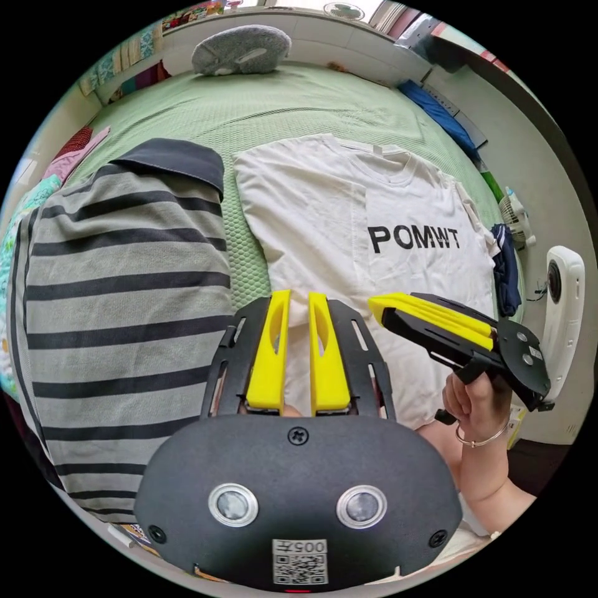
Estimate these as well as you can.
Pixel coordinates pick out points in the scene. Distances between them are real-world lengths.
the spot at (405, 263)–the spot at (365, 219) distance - 114 mm
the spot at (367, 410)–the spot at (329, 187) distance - 341 mm
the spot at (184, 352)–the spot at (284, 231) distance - 210 mm
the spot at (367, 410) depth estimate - 59 mm
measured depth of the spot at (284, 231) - 254 mm
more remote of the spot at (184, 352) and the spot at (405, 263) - the spot at (405, 263)
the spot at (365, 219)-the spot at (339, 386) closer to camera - the spot at (339, 386)
